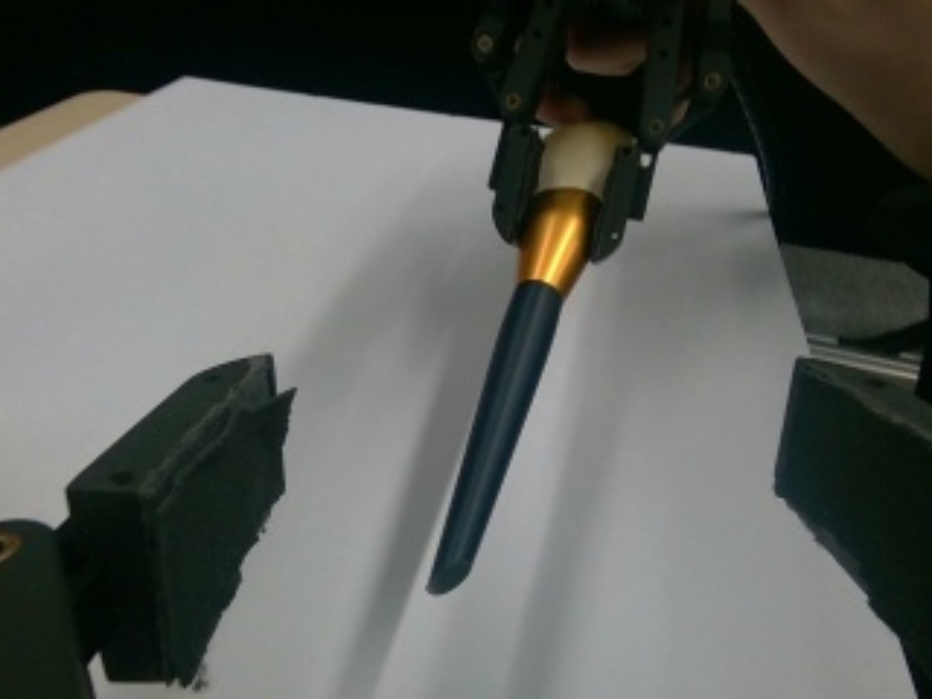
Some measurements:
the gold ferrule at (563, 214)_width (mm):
19
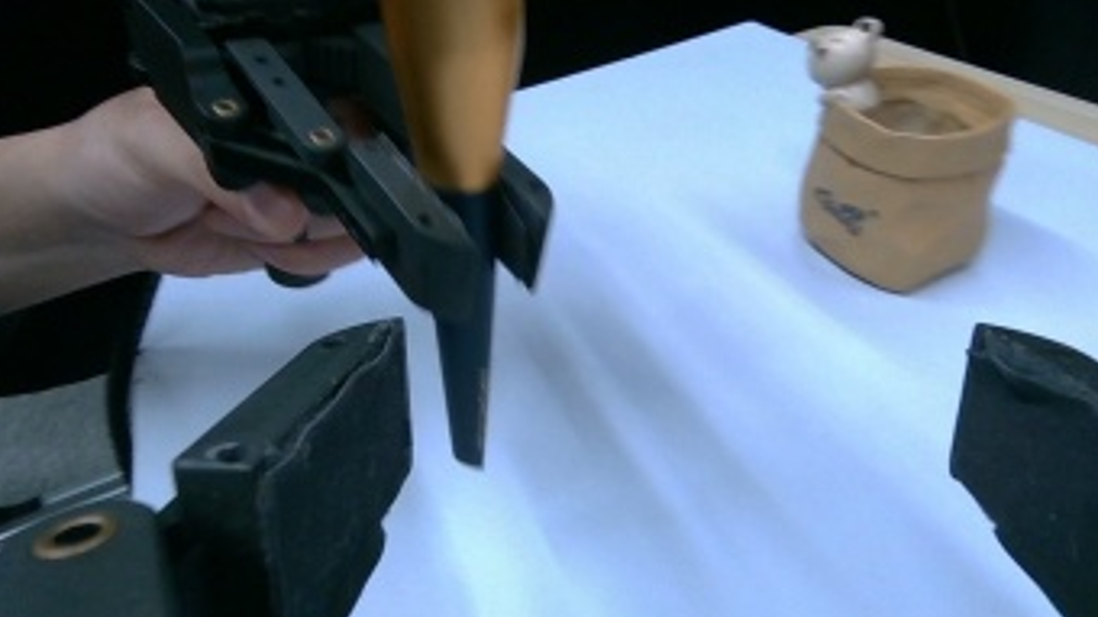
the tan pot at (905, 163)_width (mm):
74
